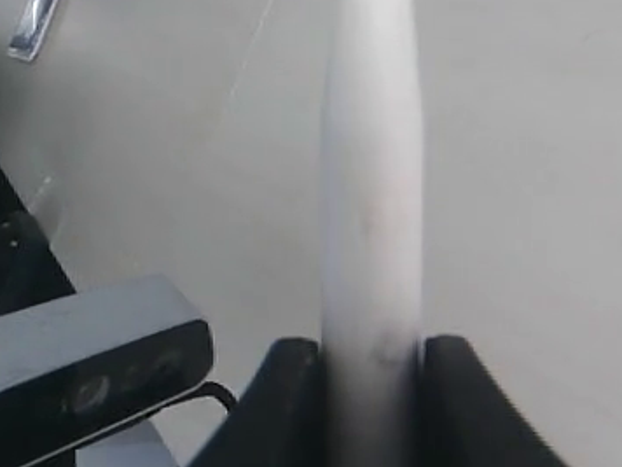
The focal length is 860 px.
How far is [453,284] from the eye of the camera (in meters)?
0.433

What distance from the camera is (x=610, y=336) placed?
0.349 m

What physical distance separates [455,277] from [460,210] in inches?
1.39

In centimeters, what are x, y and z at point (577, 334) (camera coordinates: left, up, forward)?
(-11.3, -4.3, 36.3)

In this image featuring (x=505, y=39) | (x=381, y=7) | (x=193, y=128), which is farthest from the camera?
(x=193, y=128)

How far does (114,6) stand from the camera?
102.6 cm

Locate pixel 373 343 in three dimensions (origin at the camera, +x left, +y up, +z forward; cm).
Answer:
(-0.8, -1.4, 10.9)

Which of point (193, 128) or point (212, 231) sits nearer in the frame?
point (212, 231)

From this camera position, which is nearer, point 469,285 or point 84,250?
point 469,285

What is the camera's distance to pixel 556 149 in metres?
0.400

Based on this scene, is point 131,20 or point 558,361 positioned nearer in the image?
point 558,361

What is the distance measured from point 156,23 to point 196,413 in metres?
0.457

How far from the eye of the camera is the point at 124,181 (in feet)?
2.755

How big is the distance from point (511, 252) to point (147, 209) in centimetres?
43.9

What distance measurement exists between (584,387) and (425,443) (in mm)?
271

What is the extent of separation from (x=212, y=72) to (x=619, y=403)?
501 mm

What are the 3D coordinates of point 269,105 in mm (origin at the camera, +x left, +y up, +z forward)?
(31, 96, 645)

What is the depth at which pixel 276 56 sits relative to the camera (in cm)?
65.6

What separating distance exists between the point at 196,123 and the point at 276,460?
67.5 centimetres

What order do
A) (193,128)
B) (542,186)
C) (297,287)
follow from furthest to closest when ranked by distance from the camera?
(193,128) → (297,287) → (542,186)

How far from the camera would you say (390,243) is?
10.9 cm

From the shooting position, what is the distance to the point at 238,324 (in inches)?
23.28

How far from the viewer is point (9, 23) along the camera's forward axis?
143.9cm
